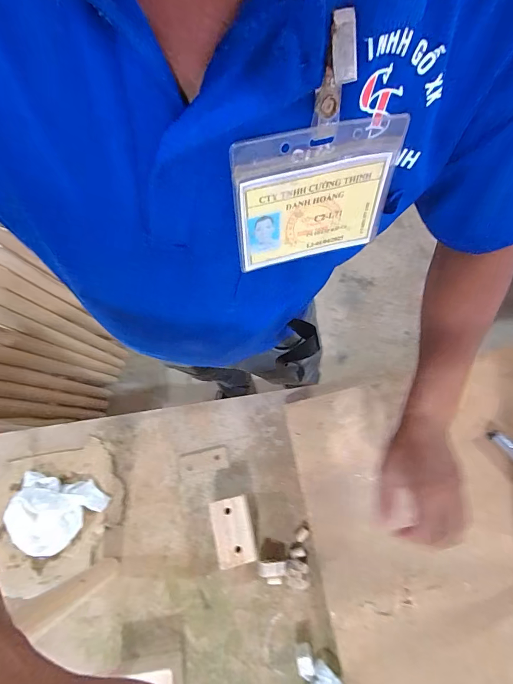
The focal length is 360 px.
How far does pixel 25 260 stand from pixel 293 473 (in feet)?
3.051

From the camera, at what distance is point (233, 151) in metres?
0.183

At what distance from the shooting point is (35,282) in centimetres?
109.5

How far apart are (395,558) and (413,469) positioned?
198mm

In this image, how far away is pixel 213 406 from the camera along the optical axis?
623mm

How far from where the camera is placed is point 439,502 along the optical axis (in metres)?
0.368

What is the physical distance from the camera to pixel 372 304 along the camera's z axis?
156.0cm

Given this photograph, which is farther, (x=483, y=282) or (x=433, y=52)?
(x=483, y=282)

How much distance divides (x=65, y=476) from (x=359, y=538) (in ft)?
1.540

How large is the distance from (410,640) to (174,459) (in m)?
0.429

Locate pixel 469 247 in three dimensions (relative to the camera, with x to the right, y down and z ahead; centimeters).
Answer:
(20.3, -8.7, 33.8)

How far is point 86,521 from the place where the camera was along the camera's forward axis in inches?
22.30

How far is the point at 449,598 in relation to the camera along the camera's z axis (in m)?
0.455

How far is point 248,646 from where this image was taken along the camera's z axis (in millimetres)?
489

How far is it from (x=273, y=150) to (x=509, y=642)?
63.0 centimetres

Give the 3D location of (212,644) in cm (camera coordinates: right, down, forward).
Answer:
(-6.2, 43.5, 49.3)

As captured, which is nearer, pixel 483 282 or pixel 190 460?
pixel 483 282

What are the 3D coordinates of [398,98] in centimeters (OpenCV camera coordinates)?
(7.4, -12.4, 19.3)

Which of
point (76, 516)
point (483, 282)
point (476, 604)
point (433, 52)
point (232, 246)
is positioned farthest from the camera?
point (76, 516)

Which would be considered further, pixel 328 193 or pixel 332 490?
pixel 332 490

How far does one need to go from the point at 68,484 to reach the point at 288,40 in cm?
63.0

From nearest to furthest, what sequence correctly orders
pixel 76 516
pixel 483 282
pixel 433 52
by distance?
pixel 433 52
pixel 483 282
pixel 76 516

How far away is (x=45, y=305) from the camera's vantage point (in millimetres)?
1132
